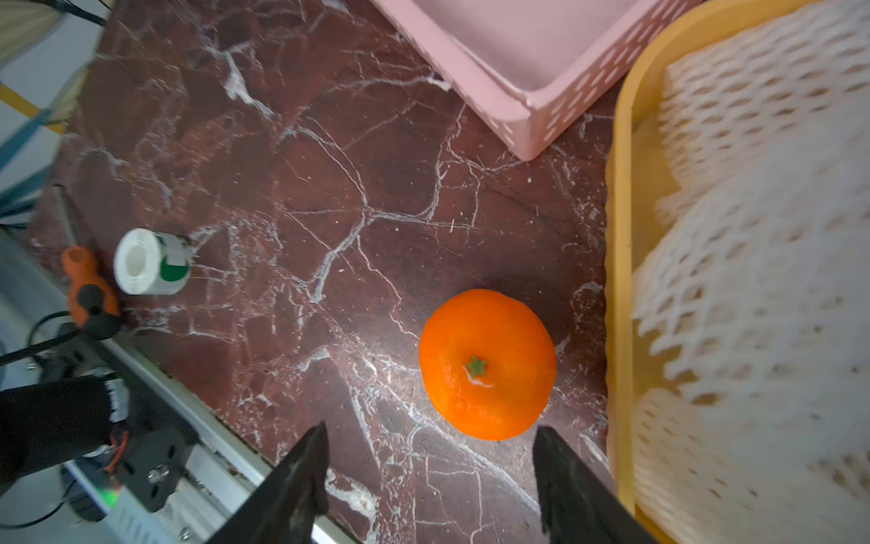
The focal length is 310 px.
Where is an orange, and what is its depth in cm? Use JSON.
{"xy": [487, 352], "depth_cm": 15.5}
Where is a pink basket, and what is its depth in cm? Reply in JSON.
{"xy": [530, 59], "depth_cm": 20.8}
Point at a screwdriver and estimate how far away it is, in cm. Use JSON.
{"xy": [92, 299], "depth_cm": 28.1}
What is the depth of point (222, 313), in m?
0.268
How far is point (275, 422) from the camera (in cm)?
24.5
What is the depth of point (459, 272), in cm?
21.3
